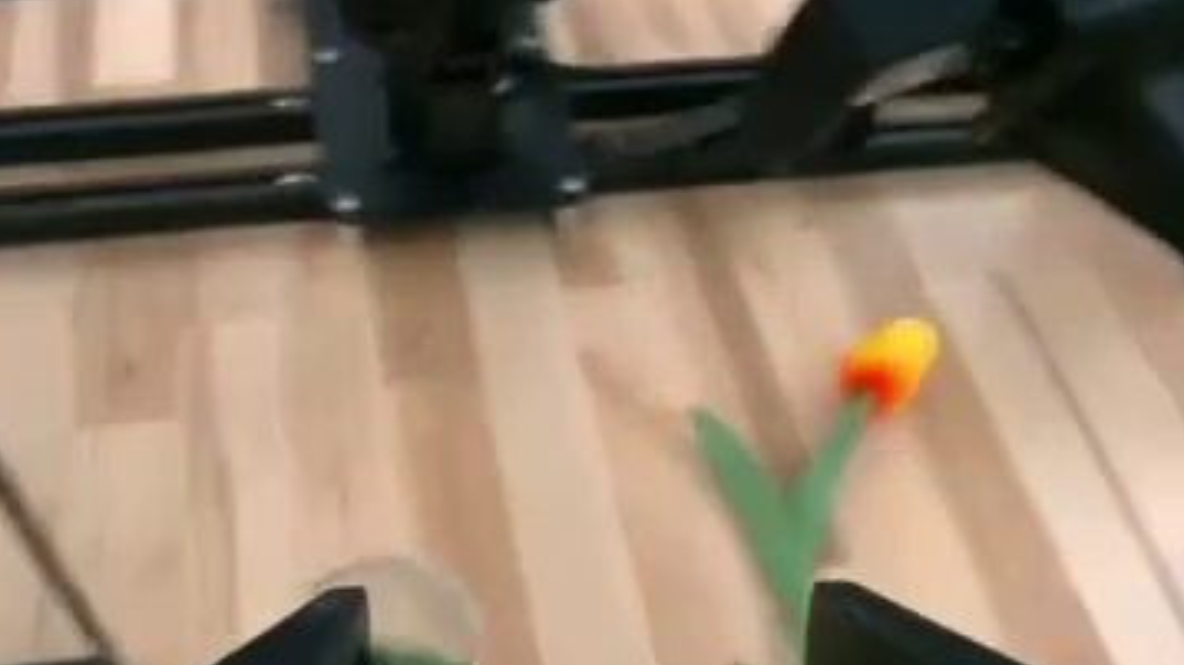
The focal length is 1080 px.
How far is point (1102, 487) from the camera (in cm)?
46.1
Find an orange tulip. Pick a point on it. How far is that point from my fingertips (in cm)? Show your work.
Where the fingertips would meet: at (602, 634), depth ≈ 11.0 cm
Orange tulip: at (888, 358), depth ≈ 45.5 cm
Forward = object depth − fingertip depth = 45.5 − 11.0 = 34.5 cm
Right of the fingertips ≈ 15.4 cm
Down from the fingertips ≈ -5.6 cm
Straight-line distance = √(forward² + right² + down²) = √(34.5² + 15.4² + (-5.6)²) = 38.2 cm
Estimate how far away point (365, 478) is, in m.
0.443
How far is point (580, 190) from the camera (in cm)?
50.6
